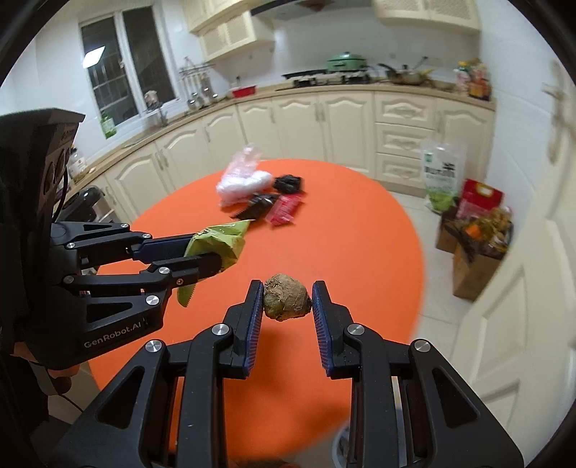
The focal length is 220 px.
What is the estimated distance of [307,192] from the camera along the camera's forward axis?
367 mm

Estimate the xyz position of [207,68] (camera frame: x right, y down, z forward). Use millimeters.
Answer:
(-890, -1854, 1920)

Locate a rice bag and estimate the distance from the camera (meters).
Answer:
[441,172], 1.095 meters

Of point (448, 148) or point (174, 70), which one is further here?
point (174, 70)

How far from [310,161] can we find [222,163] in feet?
5.136

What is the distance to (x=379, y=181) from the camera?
60.35 inches

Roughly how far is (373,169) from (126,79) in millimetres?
2344

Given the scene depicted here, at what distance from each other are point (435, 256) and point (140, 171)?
6.134 feet

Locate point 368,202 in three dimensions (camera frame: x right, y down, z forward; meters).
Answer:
(0.124, -0.042, 0.314)

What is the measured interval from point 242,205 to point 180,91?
2238 millimetres

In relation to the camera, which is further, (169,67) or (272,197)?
(169,67)

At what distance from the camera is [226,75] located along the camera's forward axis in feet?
7.007

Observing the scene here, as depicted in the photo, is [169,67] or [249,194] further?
[169,67]

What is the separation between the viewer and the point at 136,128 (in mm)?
1485

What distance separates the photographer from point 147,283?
9.5 cm

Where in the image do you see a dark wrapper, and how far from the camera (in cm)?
(257,205), 33.6 cm

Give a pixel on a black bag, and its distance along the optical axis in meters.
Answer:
(288, 183), 0.365 meters

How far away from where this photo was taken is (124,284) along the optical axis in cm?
8.8

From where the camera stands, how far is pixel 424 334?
734 mm

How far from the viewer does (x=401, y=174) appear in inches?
54.45

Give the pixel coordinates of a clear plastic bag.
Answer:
(241, 181)

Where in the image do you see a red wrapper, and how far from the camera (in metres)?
(284,210), 0.324 metres

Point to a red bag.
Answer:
[481, 196]
